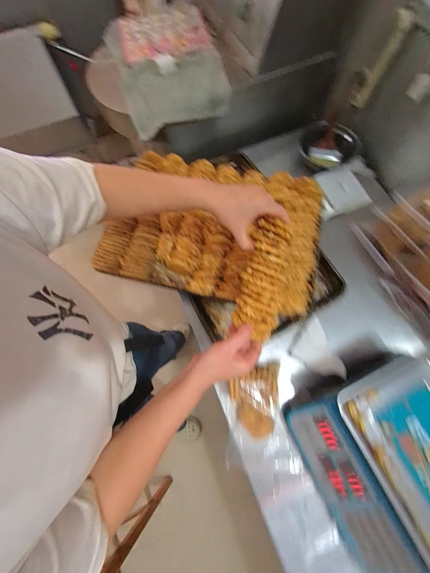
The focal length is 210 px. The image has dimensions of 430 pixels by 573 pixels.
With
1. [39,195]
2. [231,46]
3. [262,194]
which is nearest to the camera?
[39,195]

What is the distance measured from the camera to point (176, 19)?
69.7 centimetres

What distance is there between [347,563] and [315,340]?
445mm

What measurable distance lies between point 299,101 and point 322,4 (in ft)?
0.775

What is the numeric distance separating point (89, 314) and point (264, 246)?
291 mm

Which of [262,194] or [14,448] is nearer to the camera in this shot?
[14,448]

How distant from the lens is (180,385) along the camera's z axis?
309mm

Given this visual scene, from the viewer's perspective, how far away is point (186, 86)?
2.052 feet

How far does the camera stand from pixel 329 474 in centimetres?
44.7

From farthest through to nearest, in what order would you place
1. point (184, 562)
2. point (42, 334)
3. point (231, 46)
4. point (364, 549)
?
point (184, 562), point (231, 46), point (364, 549), point (42, 334)

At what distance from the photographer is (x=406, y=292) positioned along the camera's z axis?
0.546 m

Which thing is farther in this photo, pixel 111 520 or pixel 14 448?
pixel 111 520

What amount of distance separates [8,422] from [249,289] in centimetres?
31.7

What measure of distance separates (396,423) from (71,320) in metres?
0.606

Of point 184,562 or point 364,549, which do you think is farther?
point 184,562

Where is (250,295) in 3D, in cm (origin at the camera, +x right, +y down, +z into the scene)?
(6.2, 1.6, 36.1)

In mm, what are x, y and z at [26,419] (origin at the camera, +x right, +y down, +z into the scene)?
(-155, 110, 170)

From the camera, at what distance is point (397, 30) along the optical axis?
515 millimetres

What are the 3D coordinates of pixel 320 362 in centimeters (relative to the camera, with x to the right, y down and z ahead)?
(28.4, 20.4, 54.9)

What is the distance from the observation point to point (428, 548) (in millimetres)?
359

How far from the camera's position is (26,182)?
0.238 meters

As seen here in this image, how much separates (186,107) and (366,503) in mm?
1075

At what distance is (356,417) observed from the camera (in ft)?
1.346
